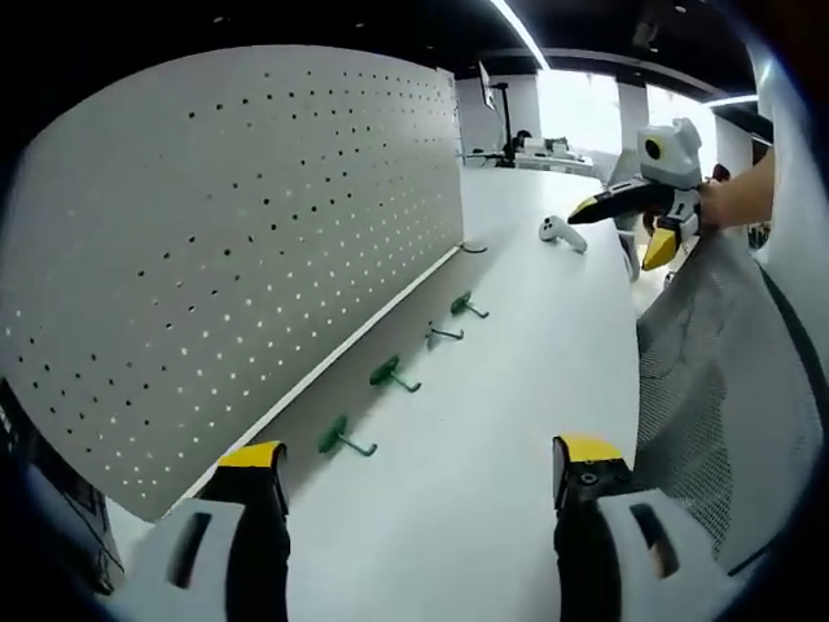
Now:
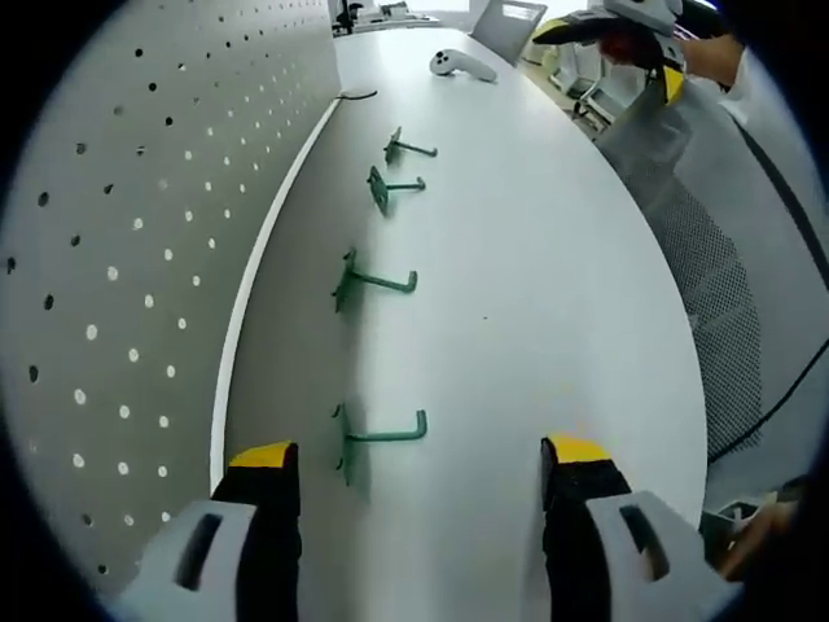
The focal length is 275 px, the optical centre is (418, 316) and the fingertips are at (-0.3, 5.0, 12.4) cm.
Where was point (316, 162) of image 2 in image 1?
[405, 305]
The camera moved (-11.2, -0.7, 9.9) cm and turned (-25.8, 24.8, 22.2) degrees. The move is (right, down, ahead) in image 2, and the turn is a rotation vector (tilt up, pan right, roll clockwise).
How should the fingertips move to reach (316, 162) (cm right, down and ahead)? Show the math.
In image 1: (405, 305)
Lens distortion: too large to triangulate
Estimated depth ≈ 22.9 cm
Right of the camera ≈ -10.1 cm
Down from the camera ≈ -15.4 cm
From the fingertips = (right, down, depth) − fingertips = (-10.1, -15.4, 22.9) − (-0.3, 5.0, 12.4) = (-9.8, -20.4, 10.5) cm
Is that point where the fingertips would close? no
